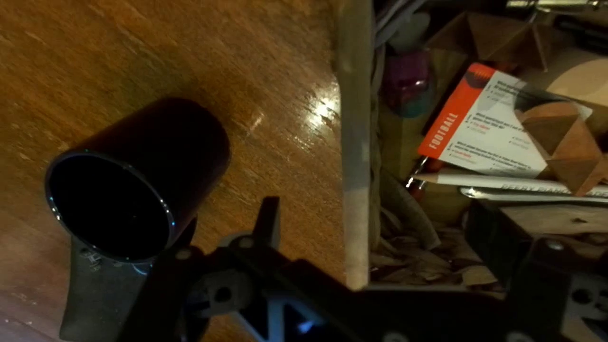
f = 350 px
**What is the range offset of the surface at (223, 110) behind the surface at (413, 32)?
(1) 4 in
(2) 2 in
(3) 8 in
(4) 1 in**
(2)

**What is the range offset of the surface at (323, 55) behind the surface at (500, 253)?
(1) 4 in
(2) 1 in
(3) 2 in
(4) 7 in**
(1)

**What is the range offset of the surface at (197, 97) behind the surface at (112, 135)?
(1) 1 in
(2) 2 in**
(2)

**Compute the norm of the vector from the surface at (323, 55) to the surface at (197, 97).
(1) 4 in
(2) 2 in
(3) 1 in**
(1)

**What's the camera depth reading for the surface at (496, 94)?
(1) 3 in
(2) 16 in
(3) 9 in
(4) 5 in**
(3)

**Report the point-to-point distance between the surface at (496, 94) and the surface at (112, 135).
(1) 6 in
(2) 9 in
(3) 4 in**
(2)

**how far the surface at (500, 253) from the surface at (413, 32)
(1) 9 in
(2) 14 in
(3) 6 in
(4) 22 in**
(3)

